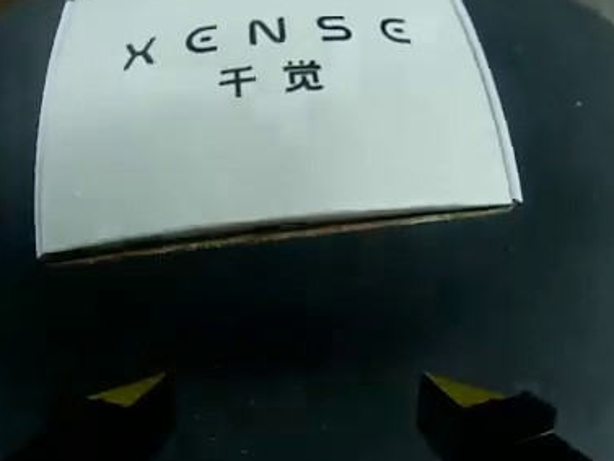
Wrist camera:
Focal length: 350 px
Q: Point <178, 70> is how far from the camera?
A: Roughly 5.0 inches.
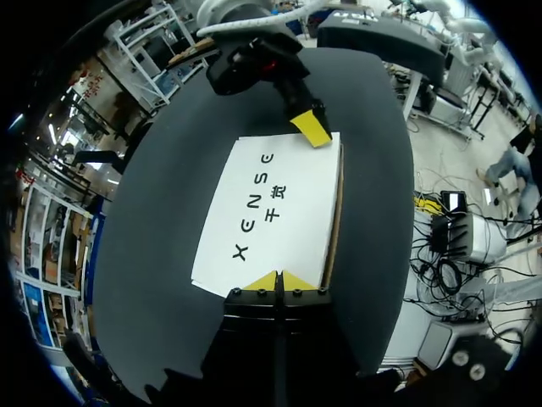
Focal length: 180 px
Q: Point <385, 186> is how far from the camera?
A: Roughly 8.2 inches.
